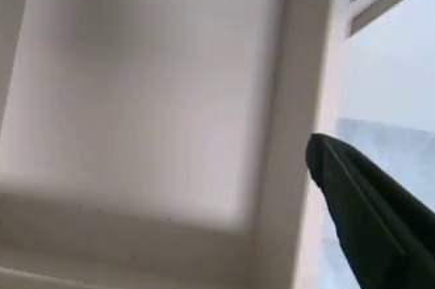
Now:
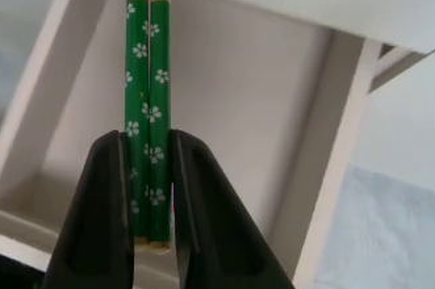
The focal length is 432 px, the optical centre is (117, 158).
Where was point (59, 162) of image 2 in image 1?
[8, 174]
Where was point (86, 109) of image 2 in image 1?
[28, 108]
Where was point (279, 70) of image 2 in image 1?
[237, 29]
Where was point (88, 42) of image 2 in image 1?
[17, 30]
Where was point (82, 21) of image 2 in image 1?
[3, 7]
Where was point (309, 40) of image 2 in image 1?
out of view
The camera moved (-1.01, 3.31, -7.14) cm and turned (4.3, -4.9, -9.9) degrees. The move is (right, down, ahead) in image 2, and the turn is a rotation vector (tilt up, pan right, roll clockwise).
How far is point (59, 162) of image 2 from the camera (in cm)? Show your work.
Match in image 1: (8, 174)
Lens distortion: small
With the camera's turn undone = (8, 174) rotated by (-4.3, 4.9, 9.9) degrees = (42, 190)
Shift in y = 190 - 162 = 28 px
Pixels from centre = 190 - 158 = 32 px
Depth = (focal length * move down - pixels from centre * move ahead) / shift = (432 * 3.31 - 32 * (-7.14)) / 28 = (1429.92 - (-228.48)) / 28 = 1658.4 / 28 = 59.2 cm
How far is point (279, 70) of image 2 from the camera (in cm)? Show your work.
Match in image 1: (237, 29)
Lens distortion: small
With the camera's turn undone = (237, 29) rotated by (-4.3, 4.9, 9.9) degrees = (293, 86)
Shift in y = 86 - 70 = 16 px
Pixels from centre = 86 - 158 = -72 px
Depth = (focal length * move down - pixels from centre * move ahead) / shift = (432 * 3.31 - (-72) * (-7.14)) / 16 = (1429.92 - 514.08) / 16 = 915.84 / 16 = 57.2 cm
